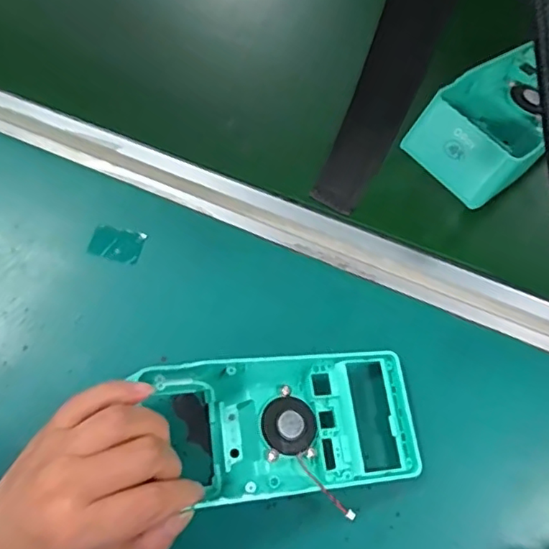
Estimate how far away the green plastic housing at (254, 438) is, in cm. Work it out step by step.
Opposite edges: (144, 405), (402, 368)
True size ≈ 16.2 cm
Size in the image = √((402 − 144)² + (405 − 368)²) = 261 px
Focal length ≈ 560 px
Distance = focal length × true size / size in the image = 560 × 16.2 / 261 = 34.8 cm
